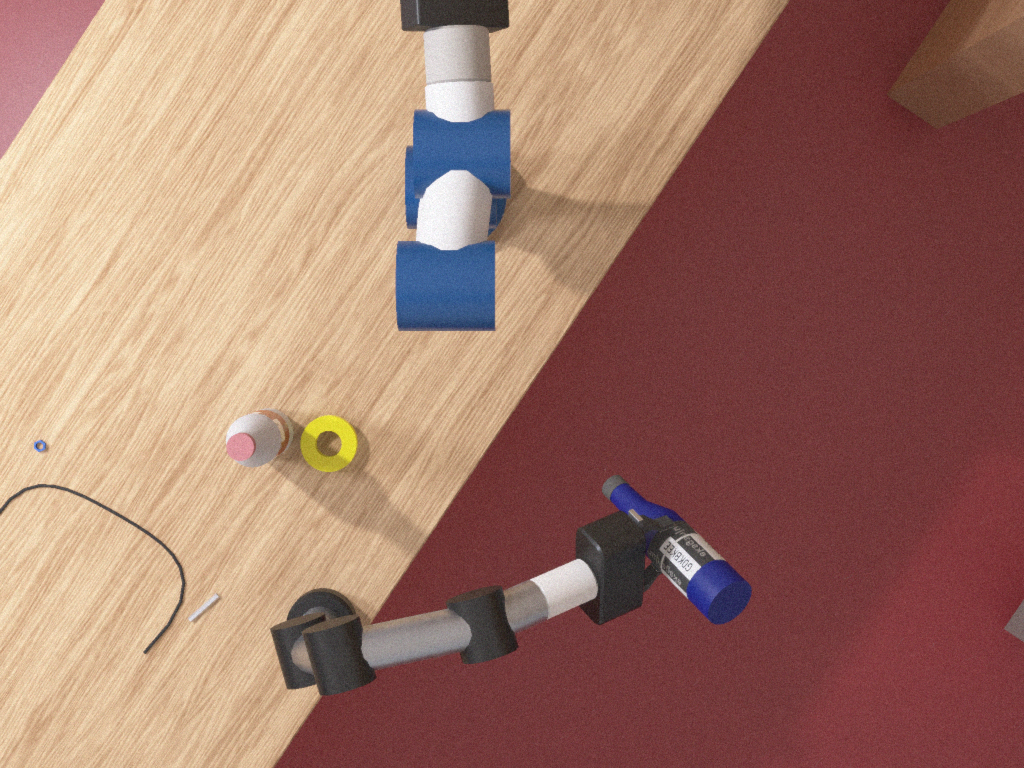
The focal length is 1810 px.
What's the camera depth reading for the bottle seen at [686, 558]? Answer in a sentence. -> The depth is 6.6 ft.
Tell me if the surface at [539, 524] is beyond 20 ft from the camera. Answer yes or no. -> No.
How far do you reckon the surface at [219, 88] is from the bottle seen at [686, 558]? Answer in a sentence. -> It's about 2.6 ft.
